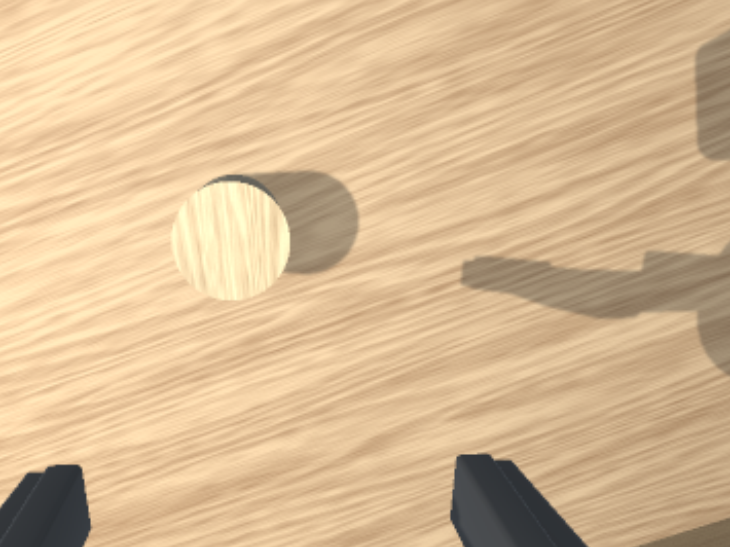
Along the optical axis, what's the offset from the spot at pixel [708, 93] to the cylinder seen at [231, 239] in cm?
-11.3

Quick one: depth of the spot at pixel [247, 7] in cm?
31.1

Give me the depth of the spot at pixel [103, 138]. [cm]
30.7

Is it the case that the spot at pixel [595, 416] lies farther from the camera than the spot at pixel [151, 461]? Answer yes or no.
Yes.

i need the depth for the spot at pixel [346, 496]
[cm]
38.2

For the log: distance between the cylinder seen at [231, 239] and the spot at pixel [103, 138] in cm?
11.4

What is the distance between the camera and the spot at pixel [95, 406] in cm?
33.5

